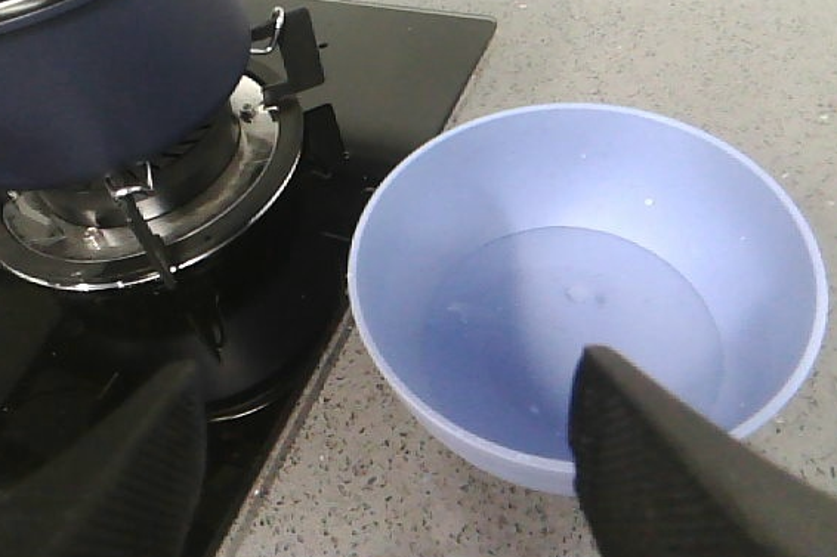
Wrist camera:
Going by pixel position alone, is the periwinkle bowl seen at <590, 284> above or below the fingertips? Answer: The periwinkle bowl seen at <590, 284> appears above the fingertips in the picture.
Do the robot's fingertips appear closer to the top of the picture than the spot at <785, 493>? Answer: Yes.
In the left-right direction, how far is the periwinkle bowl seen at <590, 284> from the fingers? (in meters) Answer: Something like 0.084 m right.
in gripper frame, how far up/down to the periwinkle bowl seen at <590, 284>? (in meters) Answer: The gripper should go 0.063 m down.
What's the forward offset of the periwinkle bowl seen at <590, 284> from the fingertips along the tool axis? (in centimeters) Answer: Still 16.8 cm.
